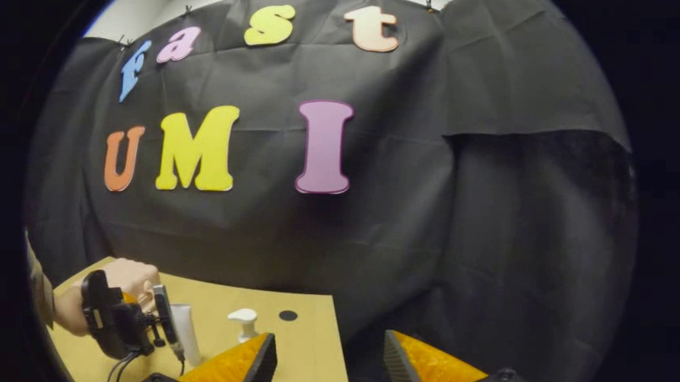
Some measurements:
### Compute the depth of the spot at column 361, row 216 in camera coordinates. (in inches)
32.6 inches

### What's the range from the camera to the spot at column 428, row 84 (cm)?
85.2 centimeters

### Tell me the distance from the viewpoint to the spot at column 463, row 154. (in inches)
33.0 inches

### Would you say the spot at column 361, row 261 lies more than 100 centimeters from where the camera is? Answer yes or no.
no

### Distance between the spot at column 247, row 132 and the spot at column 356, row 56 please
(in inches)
18.2 inches

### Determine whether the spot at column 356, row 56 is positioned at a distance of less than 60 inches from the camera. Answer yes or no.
yes

